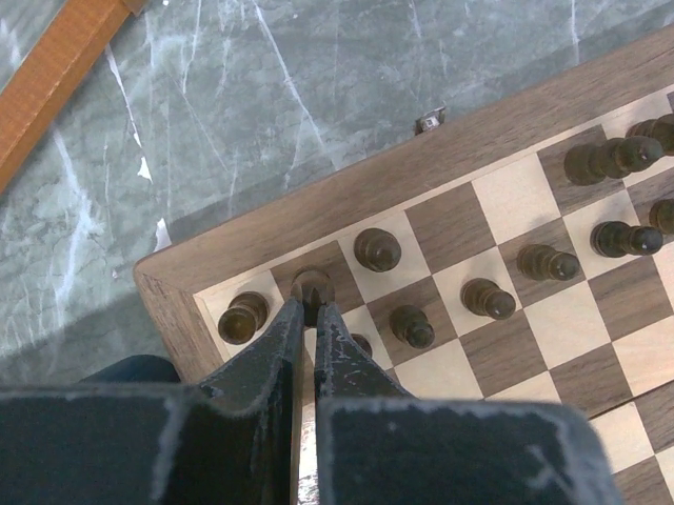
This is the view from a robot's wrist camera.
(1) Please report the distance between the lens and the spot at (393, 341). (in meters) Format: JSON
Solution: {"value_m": 0.194}
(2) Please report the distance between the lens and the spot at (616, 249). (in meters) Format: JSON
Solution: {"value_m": 0.186}
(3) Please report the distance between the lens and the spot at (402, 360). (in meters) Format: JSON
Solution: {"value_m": 0.195}
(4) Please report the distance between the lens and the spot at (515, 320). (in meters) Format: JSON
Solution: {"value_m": 0.196}
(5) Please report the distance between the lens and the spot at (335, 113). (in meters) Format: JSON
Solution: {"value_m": 0.212}
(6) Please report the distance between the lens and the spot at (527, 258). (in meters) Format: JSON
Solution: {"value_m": 0.188}
